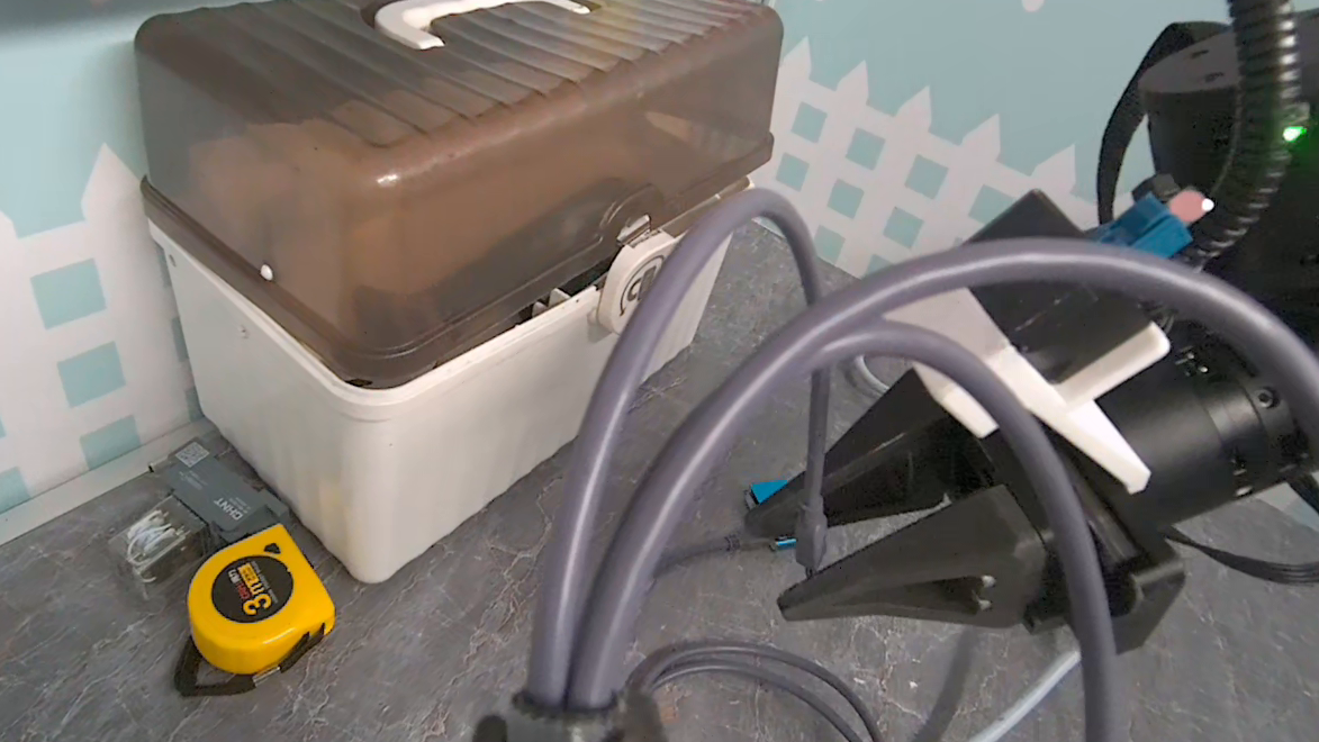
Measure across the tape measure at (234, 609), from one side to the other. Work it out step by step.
True size: about 5.8 cm
Opposite edges: (206, 560), (271, 673)
Size in the image = sqrt((271 - 206)^2 + (673 - 560)^2) = 130 px
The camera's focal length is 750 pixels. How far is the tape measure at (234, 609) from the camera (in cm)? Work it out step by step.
Depth = focal length * true size / size in the image = 750 * 5.8 / 130 = 33.5 cm
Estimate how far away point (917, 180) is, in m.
0.692
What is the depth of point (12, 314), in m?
0.367
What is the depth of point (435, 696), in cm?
34.8
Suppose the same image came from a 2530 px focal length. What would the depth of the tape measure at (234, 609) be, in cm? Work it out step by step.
Depth = focal length * true size / size in the image = 2530 * 5.8 / 130 = 112.9 cm
